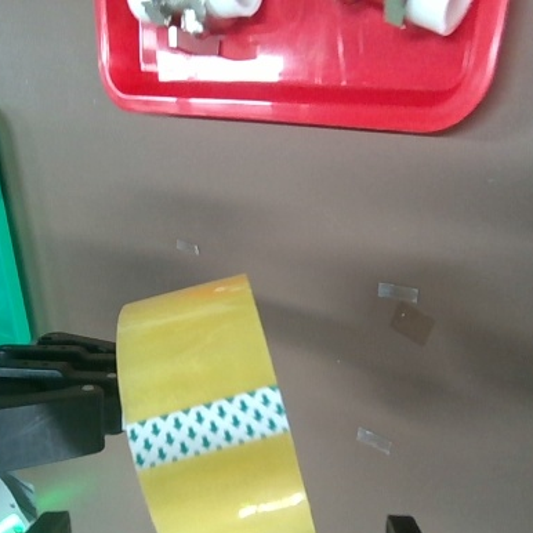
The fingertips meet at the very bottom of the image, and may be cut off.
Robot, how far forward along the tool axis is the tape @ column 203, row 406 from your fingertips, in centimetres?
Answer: 3.4 cm
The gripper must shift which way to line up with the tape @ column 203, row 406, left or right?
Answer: left
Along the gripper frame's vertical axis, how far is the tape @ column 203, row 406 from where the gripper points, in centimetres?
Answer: up 3.0 cm
